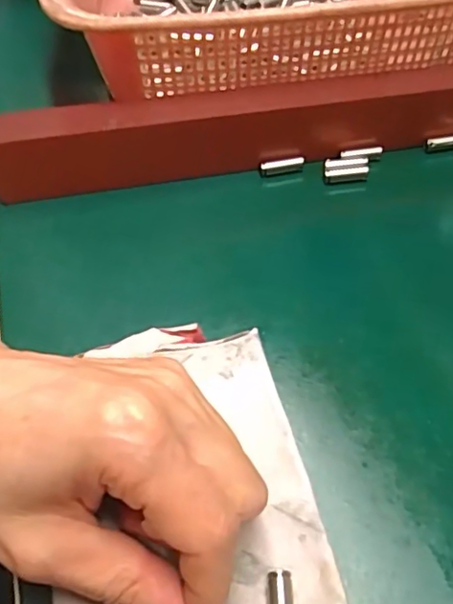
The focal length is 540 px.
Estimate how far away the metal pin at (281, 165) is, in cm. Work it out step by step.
Edge pixels: (258, 170), (304, 163)
Actual size ≈ 2.6 cm
Apparent size = √((304 - 258)² + (170 - 163)²) = 47 px
Depth = focal length × actual size / apparent size = 540 × 2.6 / 47 = 29.9 cm
